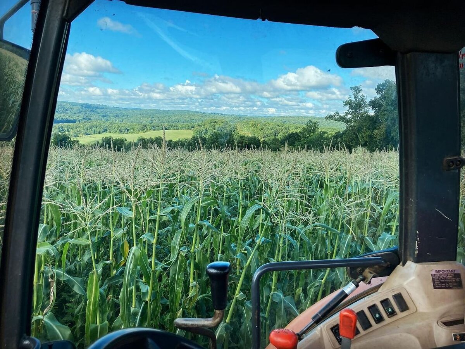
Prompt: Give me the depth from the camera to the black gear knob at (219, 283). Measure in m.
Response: 1.123 m.

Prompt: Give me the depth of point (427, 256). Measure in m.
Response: 1.319 m.

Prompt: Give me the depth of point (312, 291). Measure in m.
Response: 1.638 m.

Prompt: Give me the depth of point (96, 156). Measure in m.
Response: 1.432 m.

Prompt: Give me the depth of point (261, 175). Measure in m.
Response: 1.617 m.

